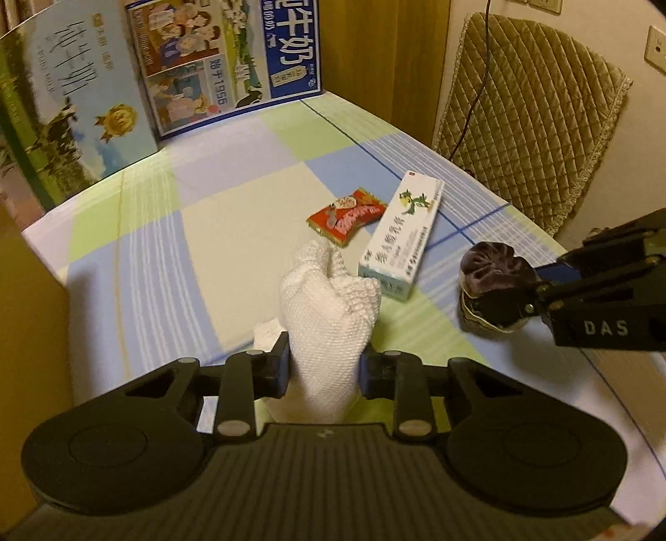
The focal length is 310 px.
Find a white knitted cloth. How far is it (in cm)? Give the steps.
Location: (331, 316)
Edges: (285, 329), (371, 336)
Apparent size = √((371 − 285)² + (336 − 329)²) = 86 px
True size ≈ 3.8 cm
Depth = focal length × true size / apparent size = 310 × 3.8 / 86 = 13.7 cm
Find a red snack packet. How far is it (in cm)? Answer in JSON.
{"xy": [345, 217], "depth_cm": 25.3}
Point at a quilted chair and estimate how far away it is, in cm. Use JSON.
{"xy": [532, 117], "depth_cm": 51.6}
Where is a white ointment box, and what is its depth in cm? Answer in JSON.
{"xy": [401, 235], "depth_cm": 22.5}
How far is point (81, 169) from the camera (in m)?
0.32
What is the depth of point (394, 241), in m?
0.22
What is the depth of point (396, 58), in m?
0.62
